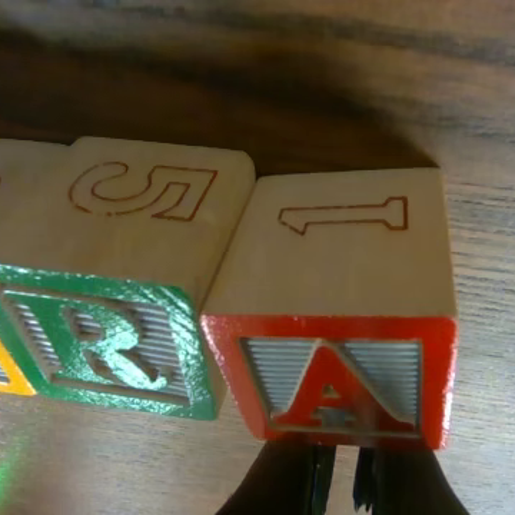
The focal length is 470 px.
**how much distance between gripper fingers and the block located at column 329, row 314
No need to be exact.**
approx. 5 centimetres

